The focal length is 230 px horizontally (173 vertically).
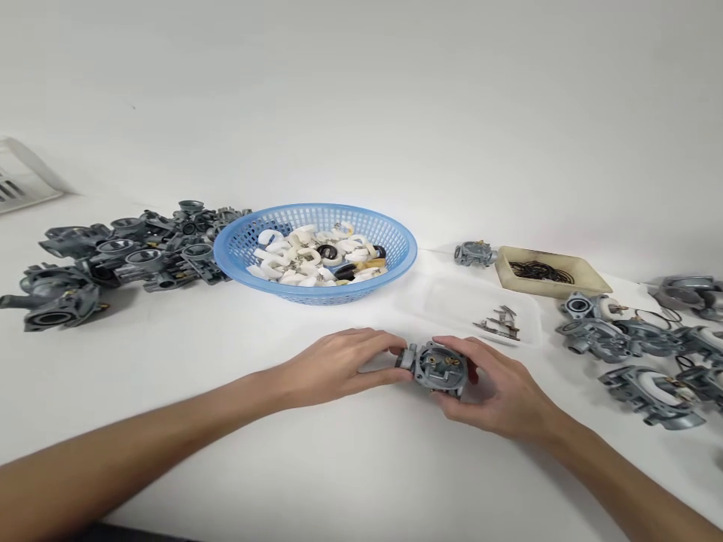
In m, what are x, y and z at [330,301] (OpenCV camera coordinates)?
(-0.042, 0.057, 0.333)

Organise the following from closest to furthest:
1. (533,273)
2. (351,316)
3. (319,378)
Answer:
(319,378)
(351,316)
(533,273)

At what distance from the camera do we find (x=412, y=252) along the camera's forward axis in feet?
1.111

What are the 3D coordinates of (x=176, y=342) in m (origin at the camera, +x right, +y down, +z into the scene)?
(-0.227, 0.116, 0.312)

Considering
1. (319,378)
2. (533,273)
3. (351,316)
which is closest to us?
(319,378)

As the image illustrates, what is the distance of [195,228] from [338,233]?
10.61 inches

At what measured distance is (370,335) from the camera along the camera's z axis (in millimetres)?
250

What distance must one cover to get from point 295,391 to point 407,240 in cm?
28.9

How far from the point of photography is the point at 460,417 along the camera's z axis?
20.1 cm

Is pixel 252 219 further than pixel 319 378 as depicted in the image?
Yes

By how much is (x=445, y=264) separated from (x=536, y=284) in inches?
6.49

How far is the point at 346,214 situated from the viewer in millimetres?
452

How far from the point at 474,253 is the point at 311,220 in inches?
12.76

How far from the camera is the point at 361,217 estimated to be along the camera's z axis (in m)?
0.448

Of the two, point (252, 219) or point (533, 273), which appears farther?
point (533, 273)

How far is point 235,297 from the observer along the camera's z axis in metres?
0.369

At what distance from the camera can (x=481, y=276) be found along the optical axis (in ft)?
1.459

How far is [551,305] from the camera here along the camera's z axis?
393mm

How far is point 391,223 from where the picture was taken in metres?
0.413

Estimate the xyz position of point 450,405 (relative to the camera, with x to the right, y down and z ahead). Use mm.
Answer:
(81, 162, 207)

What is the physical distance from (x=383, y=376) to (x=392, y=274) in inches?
5.83

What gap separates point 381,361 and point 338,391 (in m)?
0.083
